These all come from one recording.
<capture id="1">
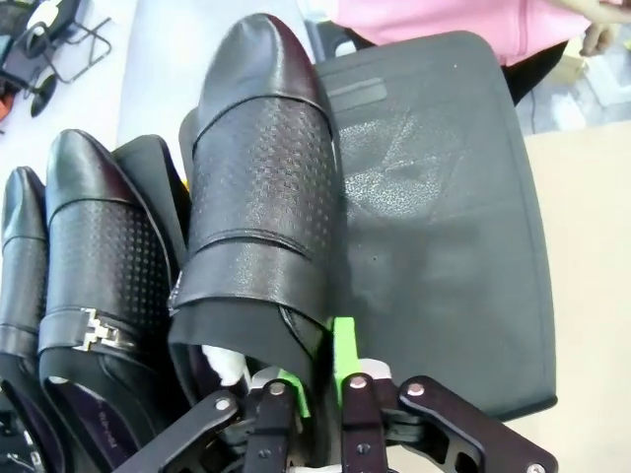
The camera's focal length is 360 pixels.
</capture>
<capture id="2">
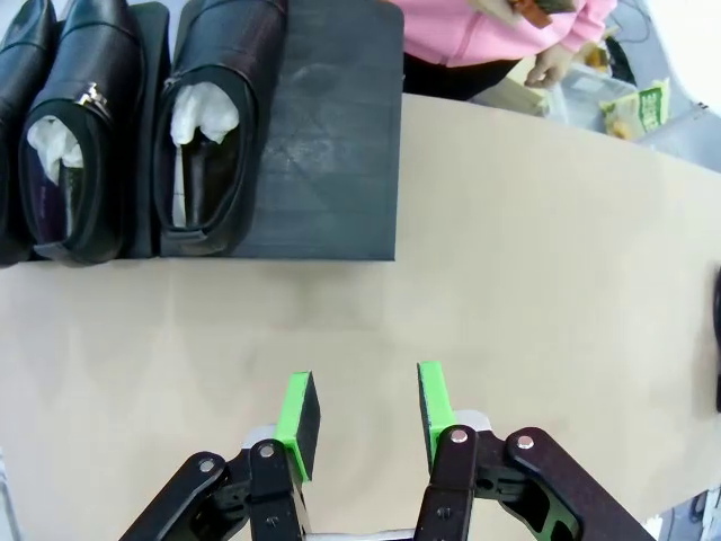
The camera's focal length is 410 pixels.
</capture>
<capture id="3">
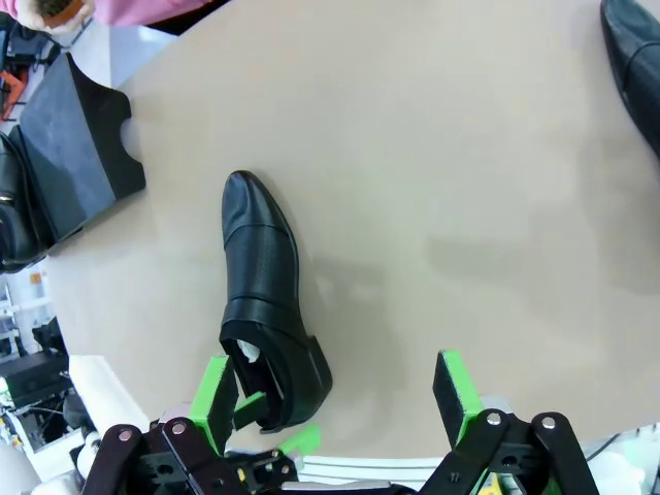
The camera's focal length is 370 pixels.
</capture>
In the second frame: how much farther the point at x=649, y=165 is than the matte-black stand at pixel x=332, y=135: 6.6 in.
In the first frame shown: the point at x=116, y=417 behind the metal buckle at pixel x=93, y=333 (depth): 1.9 in.
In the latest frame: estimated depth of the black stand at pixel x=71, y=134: 17.0 in.
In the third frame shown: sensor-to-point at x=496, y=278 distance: 12.6 in.
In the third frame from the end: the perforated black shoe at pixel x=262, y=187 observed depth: 5.7 in.
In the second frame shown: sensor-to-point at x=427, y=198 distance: 17.5 in.
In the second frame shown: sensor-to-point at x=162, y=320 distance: 15.2 in.
